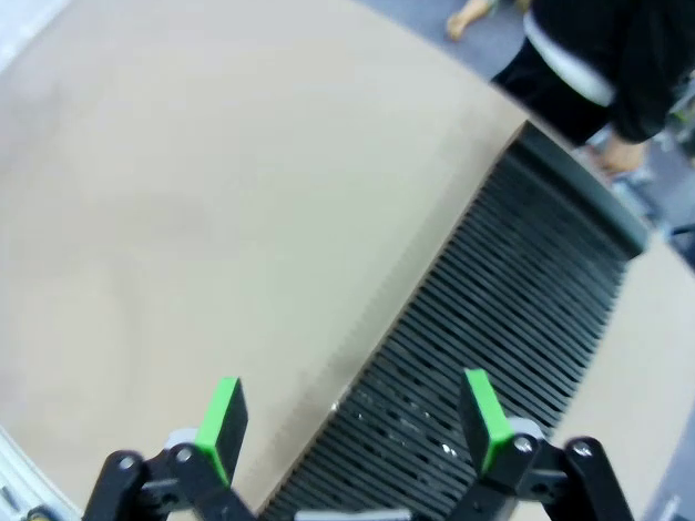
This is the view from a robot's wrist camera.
The additional distance from the camera to point <433, 34>, beyond point <277, 317>, is 1.238 m.
From the look of it, point <263, 416> is 0.296 m from the camera.
The distance between the lens and point <208, 365> is 0.300 m.
Checking point <213, 165> against point <269, 467>, the farther from the camera turns out to be point <213, 165>.
The z-distance from the camera to point <429, 182> is 0.356 m.
The segment joining point <269, 467> and point <263, 416> has a length of 0.043 m.
